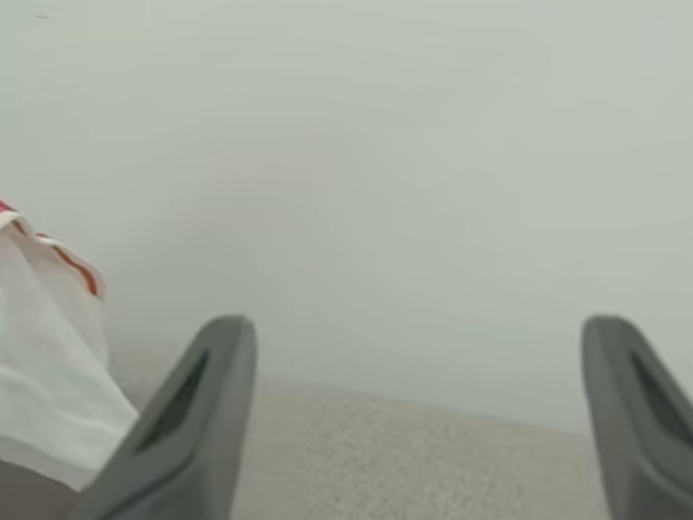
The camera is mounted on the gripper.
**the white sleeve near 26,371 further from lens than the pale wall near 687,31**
no

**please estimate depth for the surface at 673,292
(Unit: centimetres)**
47.6

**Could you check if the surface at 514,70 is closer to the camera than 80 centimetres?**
yes

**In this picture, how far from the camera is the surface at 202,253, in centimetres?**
60.0

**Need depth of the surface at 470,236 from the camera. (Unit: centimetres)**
51.5

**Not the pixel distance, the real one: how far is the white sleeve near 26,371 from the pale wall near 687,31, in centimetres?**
36.9

